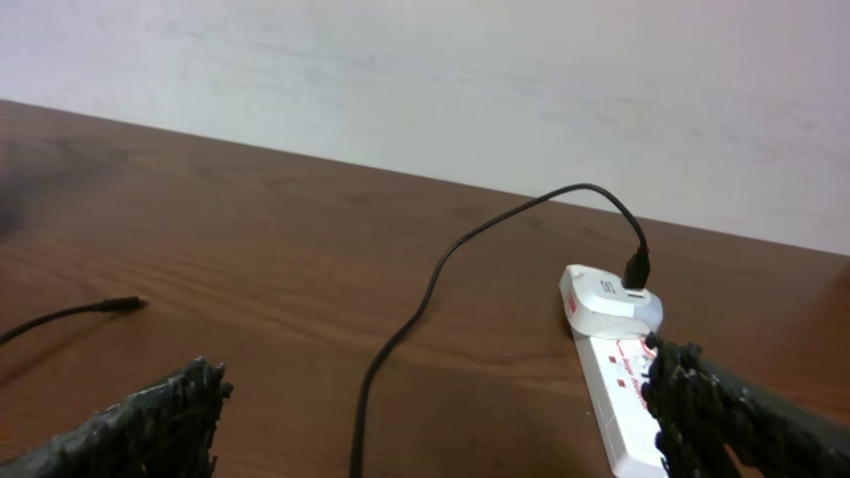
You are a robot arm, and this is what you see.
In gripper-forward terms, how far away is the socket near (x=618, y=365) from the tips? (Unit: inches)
Roughly 6.5 inches

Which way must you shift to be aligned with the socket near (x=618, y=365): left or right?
Right

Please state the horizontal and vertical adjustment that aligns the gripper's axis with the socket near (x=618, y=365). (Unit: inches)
5.4 inches right, 5.3 inches down

